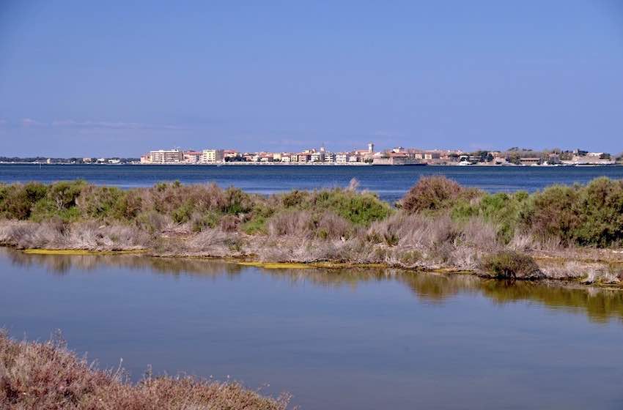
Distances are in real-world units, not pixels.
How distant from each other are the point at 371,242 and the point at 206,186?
9.87m

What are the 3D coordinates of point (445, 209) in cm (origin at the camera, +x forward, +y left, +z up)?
(2825, -439, -13)

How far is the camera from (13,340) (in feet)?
37.7

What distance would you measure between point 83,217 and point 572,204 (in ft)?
55.5

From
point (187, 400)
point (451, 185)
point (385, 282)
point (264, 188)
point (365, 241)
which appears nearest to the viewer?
point (187, 400)

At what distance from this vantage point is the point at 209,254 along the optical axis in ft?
81.4

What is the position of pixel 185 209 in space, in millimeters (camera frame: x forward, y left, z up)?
(29719, 4315, -138)

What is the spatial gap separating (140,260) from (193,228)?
13.8 feet

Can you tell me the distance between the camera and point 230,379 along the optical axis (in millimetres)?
11594

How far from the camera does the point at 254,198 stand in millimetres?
35438

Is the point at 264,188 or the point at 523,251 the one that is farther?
the point at 264,188

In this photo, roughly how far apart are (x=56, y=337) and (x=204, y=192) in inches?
764

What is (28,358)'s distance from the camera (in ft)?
31.7

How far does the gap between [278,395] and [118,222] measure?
18.9 metres

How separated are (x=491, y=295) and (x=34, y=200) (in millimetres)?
21208

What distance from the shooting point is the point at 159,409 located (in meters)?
8.35

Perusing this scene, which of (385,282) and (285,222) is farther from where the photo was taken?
(285,222)

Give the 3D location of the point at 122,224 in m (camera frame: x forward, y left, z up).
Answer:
(28.52, 6.24, -0.64)

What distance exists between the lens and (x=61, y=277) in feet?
70.2

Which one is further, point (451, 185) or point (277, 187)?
point (277, 187)

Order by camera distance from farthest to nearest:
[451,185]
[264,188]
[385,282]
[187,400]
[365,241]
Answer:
[264,188]
[451,185]
[365,241]
[385,282]
[187,400]

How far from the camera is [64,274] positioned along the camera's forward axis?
71.4ft

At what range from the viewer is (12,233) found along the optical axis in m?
28.2
